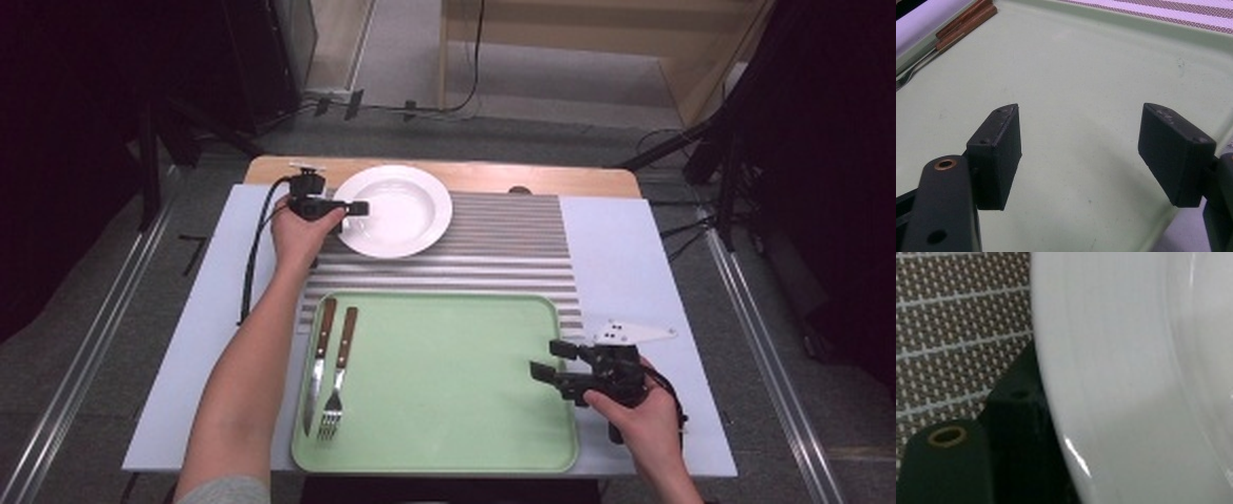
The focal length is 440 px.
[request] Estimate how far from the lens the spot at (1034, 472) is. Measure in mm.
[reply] 74 millimeters
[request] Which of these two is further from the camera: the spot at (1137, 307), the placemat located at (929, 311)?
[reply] the placemat located at (929, 311)
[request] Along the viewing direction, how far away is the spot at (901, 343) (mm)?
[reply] 105 millimeters
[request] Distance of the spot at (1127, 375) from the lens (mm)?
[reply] 80 millimeters
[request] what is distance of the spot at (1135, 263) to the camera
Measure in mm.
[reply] 93 millimeters
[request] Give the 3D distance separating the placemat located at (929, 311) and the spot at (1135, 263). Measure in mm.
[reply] 50 millimeters
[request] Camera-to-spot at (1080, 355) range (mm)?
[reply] 77 millimeters
